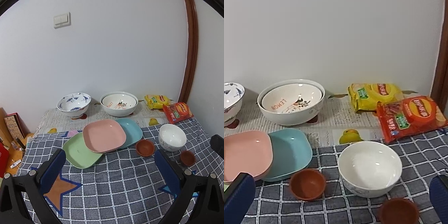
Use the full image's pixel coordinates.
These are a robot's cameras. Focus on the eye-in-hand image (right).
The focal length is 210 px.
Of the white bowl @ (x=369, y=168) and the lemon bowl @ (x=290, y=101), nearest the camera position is the white bowl.
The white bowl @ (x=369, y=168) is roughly 0.123 meters across.
